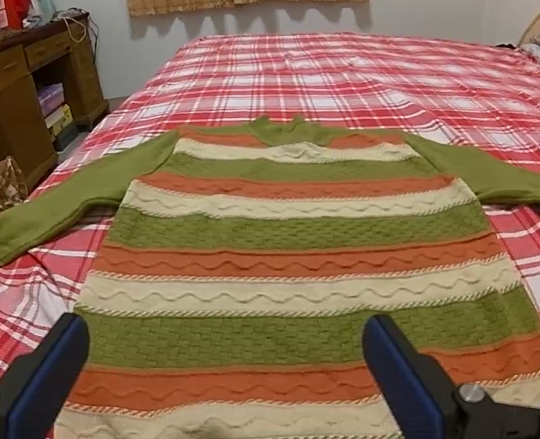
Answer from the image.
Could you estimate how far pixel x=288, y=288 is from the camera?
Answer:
approx. 26.6 cm
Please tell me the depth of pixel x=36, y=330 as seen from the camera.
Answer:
approx. 23.5 cm
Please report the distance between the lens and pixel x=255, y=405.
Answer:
approx. 19.5 cm
